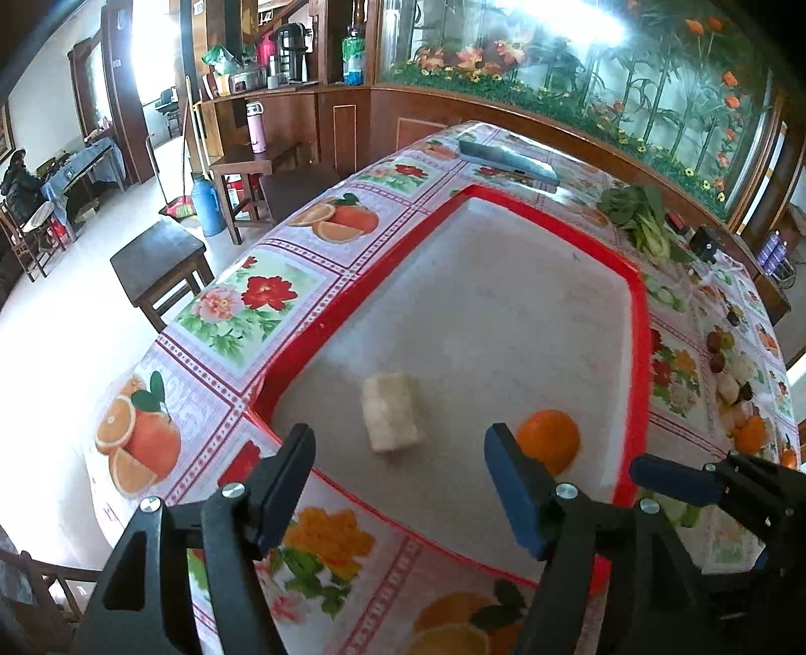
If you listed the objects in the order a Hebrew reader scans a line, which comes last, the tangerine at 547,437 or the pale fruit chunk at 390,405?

the pale fruit chunk

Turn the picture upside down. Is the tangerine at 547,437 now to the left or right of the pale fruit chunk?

left

